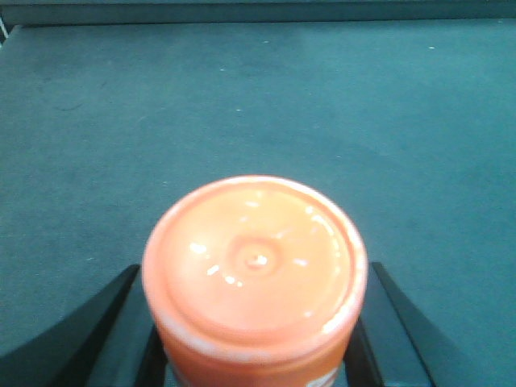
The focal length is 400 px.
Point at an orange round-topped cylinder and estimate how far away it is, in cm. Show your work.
Location: (255, 262)
Edge pixels: (143, 281), (365, 281)
Size in the image = 365 - 143 = 222 px
Real size: about 4.6 cm
Distance from the camera = focal length * real size / size in the image = 400 * 4.6 / 222 = 8.3 cm
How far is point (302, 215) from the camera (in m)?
0.094
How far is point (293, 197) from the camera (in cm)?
9.7
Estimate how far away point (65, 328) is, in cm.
8.0
